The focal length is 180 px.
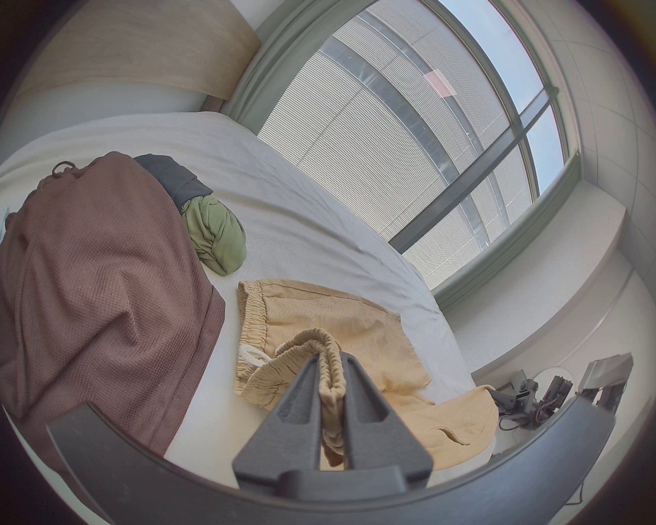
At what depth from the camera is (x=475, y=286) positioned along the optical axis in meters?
1.564

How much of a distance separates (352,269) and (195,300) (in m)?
0.422

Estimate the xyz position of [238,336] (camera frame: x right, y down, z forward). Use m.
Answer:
(-0.109, 0.089, 0.193)

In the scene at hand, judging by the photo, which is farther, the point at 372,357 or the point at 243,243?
the point at 372,357

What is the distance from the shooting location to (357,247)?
0.693 meters

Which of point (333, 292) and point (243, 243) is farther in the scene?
point (333, 292)

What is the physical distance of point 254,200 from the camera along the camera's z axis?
386 millimetres

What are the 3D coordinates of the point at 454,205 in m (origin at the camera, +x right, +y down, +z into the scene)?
(0.993, -0.454, 1.177)

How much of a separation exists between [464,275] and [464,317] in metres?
0.503

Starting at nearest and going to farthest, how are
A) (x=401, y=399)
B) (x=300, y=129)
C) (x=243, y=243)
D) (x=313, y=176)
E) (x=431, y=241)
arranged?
(x=243, y=243)
(x=401, y=399)
(x=300, y=129)
(x=313, y=176)
(x=431, y=241)

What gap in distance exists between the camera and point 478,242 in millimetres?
1449

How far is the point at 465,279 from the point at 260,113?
216.9cm

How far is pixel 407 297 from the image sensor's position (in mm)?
742

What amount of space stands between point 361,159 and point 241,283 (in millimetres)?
1184

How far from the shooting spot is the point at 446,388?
17.31 inches

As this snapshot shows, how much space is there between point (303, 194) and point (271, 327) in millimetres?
607

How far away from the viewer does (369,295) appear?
0.495 m

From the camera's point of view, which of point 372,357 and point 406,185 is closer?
point 372,357

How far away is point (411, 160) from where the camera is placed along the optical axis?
3.602ft

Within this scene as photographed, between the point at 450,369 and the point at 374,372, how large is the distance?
603 mm

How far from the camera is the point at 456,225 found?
1.339m

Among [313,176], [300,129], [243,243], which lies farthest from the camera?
[313,176]

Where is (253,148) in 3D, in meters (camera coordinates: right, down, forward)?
(-0.327, -0.499, 0.655)
